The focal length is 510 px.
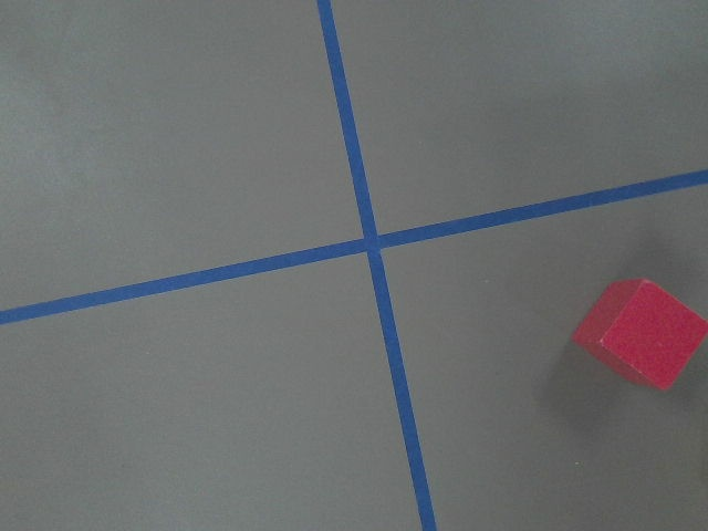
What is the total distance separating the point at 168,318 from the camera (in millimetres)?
380

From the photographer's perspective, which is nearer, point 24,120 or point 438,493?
point 438,493

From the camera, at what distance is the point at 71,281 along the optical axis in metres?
0.384

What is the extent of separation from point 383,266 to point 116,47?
26.4 centimetres

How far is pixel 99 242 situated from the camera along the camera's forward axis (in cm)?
38.5

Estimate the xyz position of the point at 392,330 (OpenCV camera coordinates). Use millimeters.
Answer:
(28, 45, 372)

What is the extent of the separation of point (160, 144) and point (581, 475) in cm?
38.9

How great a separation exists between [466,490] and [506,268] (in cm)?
16.1

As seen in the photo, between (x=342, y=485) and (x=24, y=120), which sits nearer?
(x=342, y=485)

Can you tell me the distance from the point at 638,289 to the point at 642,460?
0.131 m

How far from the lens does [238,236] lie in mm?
381

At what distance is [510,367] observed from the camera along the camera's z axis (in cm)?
36.8

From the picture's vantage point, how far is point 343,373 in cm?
37.2

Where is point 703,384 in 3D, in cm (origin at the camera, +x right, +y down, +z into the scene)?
(24.7, 8.3, 36.2)

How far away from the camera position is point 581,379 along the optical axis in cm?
36.5

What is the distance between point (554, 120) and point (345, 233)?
0.174 m

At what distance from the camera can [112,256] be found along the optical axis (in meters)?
0.384

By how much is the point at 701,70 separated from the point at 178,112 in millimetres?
388

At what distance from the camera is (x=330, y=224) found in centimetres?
37.8

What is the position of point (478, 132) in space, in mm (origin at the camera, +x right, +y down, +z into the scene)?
(91, -100, 378)
